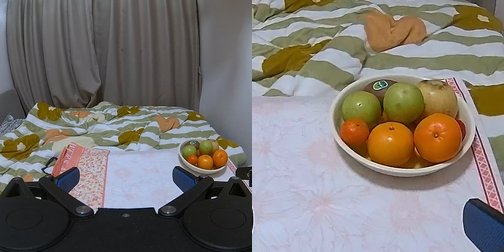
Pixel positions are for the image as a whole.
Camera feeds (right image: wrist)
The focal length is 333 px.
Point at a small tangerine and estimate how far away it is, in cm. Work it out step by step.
Pixel: (354, 132)
Endpoints: (344, 122), (366, 143)
Span in pixels = √((366 − 344)² + (143 − 122)²) = 30 px
Physical span ≈ 3.8 cm
Distance = focal length × physical span / span in pixels = 333 × 3.8 / 30 = 42.2 cm
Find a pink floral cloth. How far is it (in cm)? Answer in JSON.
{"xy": [279, 170], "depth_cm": 42.5}
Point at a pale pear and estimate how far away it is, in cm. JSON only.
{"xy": [437, 98], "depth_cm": 43.6}
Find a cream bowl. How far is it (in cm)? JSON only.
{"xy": [402, 166], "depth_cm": 41.1}
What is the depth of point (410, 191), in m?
0.398
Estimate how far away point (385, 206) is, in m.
0.385
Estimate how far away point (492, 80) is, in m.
0.868
